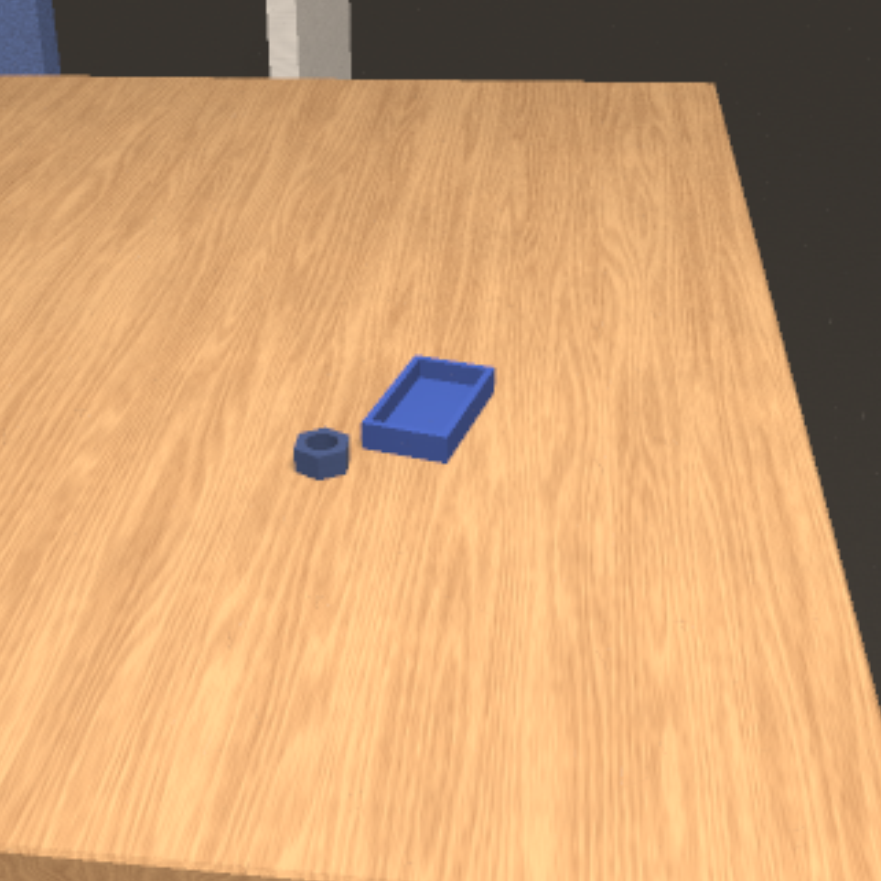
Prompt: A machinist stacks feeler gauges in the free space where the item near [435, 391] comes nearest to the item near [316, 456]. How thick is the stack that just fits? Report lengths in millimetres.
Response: ~12mm.

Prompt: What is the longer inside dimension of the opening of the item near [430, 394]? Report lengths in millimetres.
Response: ~71mm.

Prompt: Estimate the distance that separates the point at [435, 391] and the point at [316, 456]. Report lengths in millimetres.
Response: ~103mm.

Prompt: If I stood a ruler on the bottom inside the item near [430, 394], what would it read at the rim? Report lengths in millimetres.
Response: ~11mm.

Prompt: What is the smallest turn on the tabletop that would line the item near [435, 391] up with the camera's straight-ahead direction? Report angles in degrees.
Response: ~19°.

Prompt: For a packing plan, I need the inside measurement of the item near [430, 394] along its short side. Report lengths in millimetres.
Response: ~37mm.

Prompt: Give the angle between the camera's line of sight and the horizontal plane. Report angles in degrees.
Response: ~30°.

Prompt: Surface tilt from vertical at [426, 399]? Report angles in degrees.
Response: ~89°.

